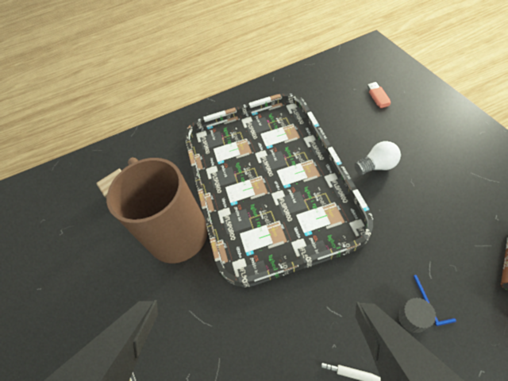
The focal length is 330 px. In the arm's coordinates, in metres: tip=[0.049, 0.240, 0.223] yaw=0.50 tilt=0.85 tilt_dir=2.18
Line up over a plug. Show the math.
Plug: pixel (352, 373)
Spot straight below the gripper: (281, 360)
Gap right in the image ~ 0.059 m
Gap up in the image ~ -0.011 m
Image right, in the arm's axes = (cos(yaw), sin(yaw)) = (cos(0.50), sin(0.50)) = (0.878, 0.479)
Image up, in the arm's axes = (-sin(yaw), cos(yaw)) = (-0.479, 0.878)
Move = gap right * image right + gap up * image up = 0.059 * (0.878, 0.479) + (-0.011) * (-0.479, 0.878) = (0.057, 0.019) m
Target = tip + move = (0.049, 0.240) + (0.057, 0.019) = (0.106, 0.259) m
Length of the move = sqrt(0.057**2 + 0.019**2) = 0.060 m
Lined up already (within 0.02 m)? 0.060 >= 0.02, so no
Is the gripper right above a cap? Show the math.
Cap: pixel (417, 315)
Spot straight below the gripper: (281, 360)
Gap right in the image ~ 0.118 m
Gap up in the image ~ 0.032 m
Image right, in the arm's axes = (cos(yaw), sin(yaw)) = (cos(0.50), sin(0.50)) = (0.878, 0.479)
Image up, in the arm's axes = (-sin(yaw), cos(yaw)) = (-0.479, 0.878)
Move = gap right * image right + gap up * image up = 0.118 * (0.878, 0.479) + 0.032 * (-0.479, 0.878) = (0.088, 0.085) m
Target = tip + move = (0.049, 0.240) + (0.088, 0.085) = (0.137, 0.325) m
Length of the move = sqrt(0.088**2 + 0.085**2) = 0.122 m
Lined up (within 0.02 m)? 0.122 >= 0.02, so no
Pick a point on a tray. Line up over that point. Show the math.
Tray: pixel (273, 190)
Spot straight below the gripper: (281, 360)
Gap right in the image ~ -0.005 m
Gap up in the image ~ 0.181 m
Image right, in the arm's axes = (cos(yaw), sin(yaw)) = (cos(0.50), sin(0.50)) = (0.878, 0.479)
Image up, in the arm's axes = (-sin(yaw), cos(yaw)) = (-0.479, 0.878)
Move = gap right * image right + gap up * image up = -0.005 * (0.878, 0.479) + 0.181 * (-0.479, 0.878) = (-0.091, 0.157) m
Target = tip + move = (0.049, 0.240) + (-0.091, 0.157) = (-0.042, 0.397) m
Length of the move = sqrt((-0.091)**2 + 0.157**2) = 0.181 m
Lined up already (within 0.02 m)? 0.181 >= 0.02, so no
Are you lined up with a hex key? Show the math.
Hex key: pixel (425, 297)
Spot straight below the gripper: (281, 360)
Gap right in the image ~ 0.136 m
Gap up in the image ~ 0.052 m
Image right, in the arm's axes = (cos(yaw), sin(yaw)) = (cos(0.50), sin(0.50)) = (0.878, 0.479)
Image up, in the arm's axes = (-sin(yaw), cos(yaw)) = (-0.479, 0.878)
Move = gap right * image right + gap up * image up = 0.136 * (0.878, 0.479) + 0.052 * (-0.479, 0.878) = (0.095, 0.111) m
Target = tip + move = (0.049, 0.240) + (0.095, 0.111) = (0.144, 0.351) m
Length of the move = sqrt(0.095**2 + 0.111**2) = 0.146 m
Lined up (within 0.02 m)? 0.146 >= 0.02, so no
